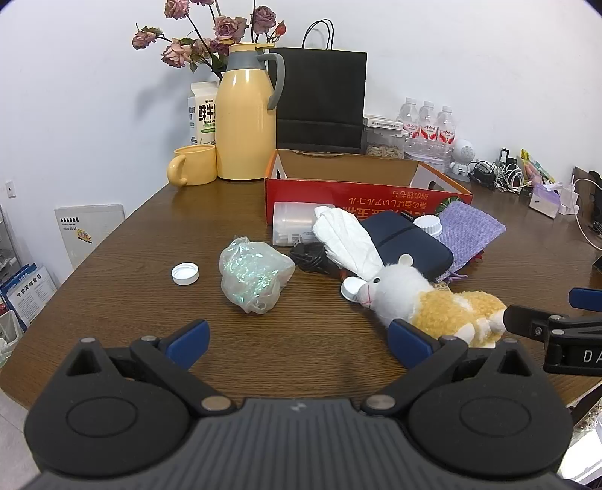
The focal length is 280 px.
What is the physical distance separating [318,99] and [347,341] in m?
0.619

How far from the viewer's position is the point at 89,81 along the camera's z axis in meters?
0.644

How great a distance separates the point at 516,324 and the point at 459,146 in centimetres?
78.5

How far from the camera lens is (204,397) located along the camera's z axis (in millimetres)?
61

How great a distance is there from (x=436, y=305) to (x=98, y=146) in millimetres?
1096

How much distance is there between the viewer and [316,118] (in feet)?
2.174

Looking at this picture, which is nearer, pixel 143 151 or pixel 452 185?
pixel 452 185

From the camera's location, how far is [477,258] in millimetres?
351

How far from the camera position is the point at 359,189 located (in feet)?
1.230

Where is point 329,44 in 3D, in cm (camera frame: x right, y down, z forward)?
(8.4, -58.7, 63.9)

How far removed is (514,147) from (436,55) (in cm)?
45.1

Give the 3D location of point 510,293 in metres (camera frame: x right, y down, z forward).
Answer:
(0.268, 0.053, 0.281)

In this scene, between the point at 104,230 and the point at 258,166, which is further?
the point at 104,230

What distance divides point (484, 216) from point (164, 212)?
0.504 metres

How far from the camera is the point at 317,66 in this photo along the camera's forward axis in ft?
1.959

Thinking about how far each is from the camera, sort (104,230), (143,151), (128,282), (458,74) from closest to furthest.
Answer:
1. (128,282)
2. (458,74)
3. (143,151)
4. (104,230)

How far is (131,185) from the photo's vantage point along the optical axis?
855 mm

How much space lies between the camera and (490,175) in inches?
28.78

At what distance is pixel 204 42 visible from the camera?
1.749 ft

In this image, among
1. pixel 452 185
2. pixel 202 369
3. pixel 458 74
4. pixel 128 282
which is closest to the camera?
pixel 202 369

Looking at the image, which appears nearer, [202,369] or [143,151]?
[202,369]

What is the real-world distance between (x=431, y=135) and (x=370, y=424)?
0.861 meters

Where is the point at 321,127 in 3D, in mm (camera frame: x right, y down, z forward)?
(58, -318, 673)
